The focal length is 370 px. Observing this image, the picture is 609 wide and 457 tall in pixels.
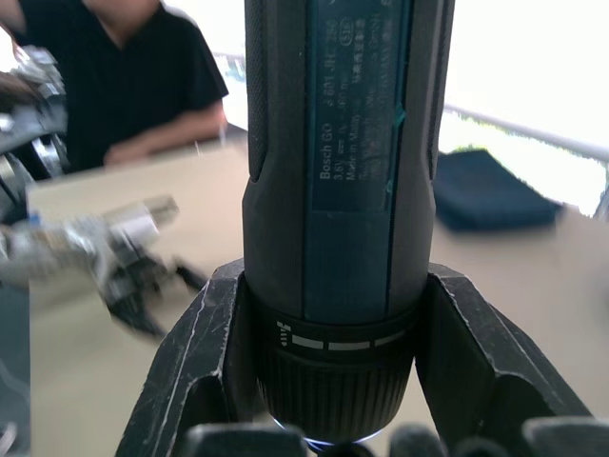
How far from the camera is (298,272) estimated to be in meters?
0.066

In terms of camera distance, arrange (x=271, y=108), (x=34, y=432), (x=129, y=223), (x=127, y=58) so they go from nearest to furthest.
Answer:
(x=271, y=108) < (x=34, y=432) < (x=129, y=223) < (x=127, y=58)

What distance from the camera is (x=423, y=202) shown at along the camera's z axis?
0.066m

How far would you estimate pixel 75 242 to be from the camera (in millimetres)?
366

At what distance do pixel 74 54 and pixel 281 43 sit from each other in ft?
3.420

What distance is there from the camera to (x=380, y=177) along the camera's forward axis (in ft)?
0.201

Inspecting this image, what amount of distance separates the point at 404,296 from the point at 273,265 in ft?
0.084

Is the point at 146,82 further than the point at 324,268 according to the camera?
Yes

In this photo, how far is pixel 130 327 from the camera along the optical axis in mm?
363

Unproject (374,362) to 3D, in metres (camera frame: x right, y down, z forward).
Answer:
(0.014, 0.027, 0.073)

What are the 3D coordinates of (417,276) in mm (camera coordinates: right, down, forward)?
(21, 10, 72)

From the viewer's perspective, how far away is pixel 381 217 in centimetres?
6.3

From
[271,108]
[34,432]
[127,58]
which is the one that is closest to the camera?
[271,108]

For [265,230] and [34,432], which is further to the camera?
[34,432]

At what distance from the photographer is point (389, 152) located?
6.0 cm

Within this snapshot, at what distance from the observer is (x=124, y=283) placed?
36.7cm

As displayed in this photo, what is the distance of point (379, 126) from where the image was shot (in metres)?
0.059

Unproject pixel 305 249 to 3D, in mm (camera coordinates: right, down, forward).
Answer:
(0, 4, 65)

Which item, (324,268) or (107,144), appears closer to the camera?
(324,268)
